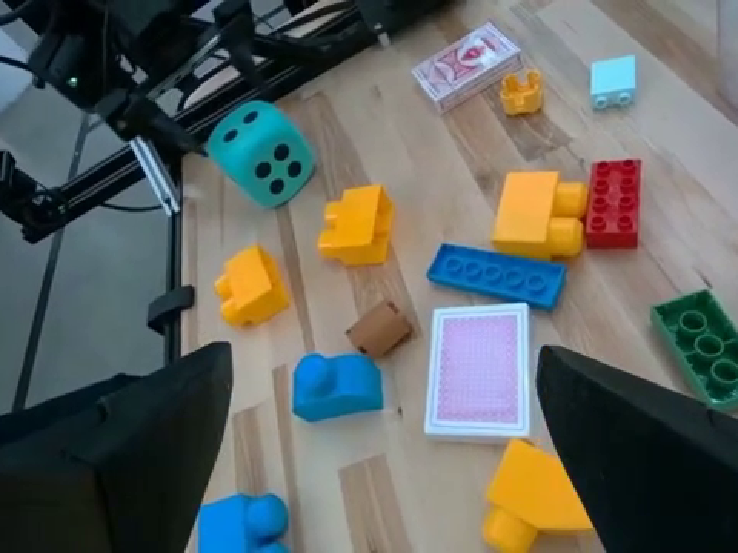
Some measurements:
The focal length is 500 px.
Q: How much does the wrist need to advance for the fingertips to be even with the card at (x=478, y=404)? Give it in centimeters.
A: approx. 17.4 centimeters
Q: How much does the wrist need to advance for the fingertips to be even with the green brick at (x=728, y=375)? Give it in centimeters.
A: approx. 14.0 centimeters
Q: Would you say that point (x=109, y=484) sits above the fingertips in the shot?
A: no
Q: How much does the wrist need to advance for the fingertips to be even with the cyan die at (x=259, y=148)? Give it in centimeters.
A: approx. 40.4 centimeters
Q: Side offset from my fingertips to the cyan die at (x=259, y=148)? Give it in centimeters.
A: left 9.1 centimeters
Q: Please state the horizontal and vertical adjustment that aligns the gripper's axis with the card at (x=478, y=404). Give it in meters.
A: right 0.077 meters and down 0.132 meters
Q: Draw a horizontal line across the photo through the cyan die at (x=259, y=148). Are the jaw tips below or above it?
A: below
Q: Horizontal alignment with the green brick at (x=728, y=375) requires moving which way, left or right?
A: right
